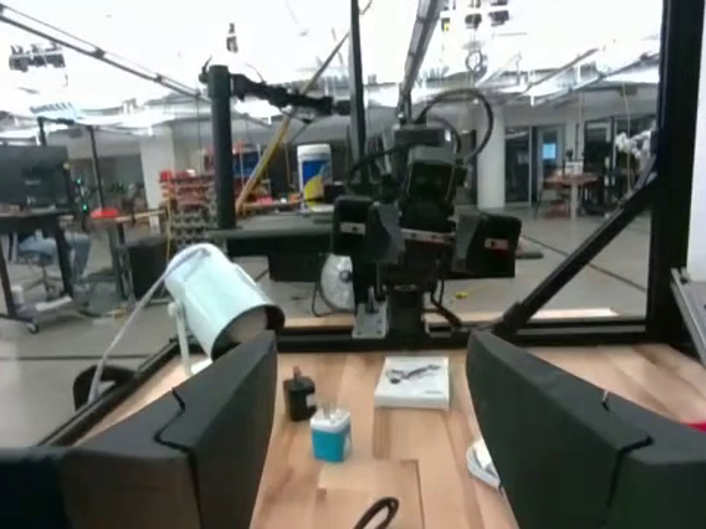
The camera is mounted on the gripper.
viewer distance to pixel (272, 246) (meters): 1.113
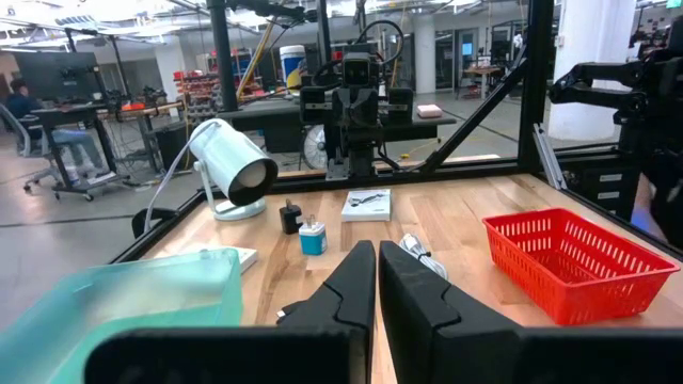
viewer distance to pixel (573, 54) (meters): 3.337
